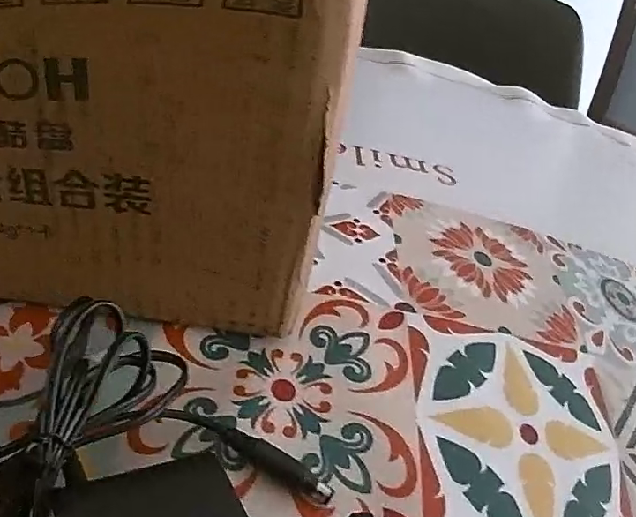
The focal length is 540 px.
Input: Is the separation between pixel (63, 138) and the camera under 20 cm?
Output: yes
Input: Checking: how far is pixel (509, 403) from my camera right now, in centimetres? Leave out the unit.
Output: 19.0
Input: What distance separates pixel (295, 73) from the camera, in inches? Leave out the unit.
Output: 4.9
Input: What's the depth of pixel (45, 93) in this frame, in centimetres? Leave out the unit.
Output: 12.4
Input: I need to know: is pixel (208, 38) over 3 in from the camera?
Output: yes
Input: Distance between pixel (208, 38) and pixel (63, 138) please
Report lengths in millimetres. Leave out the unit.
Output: 49
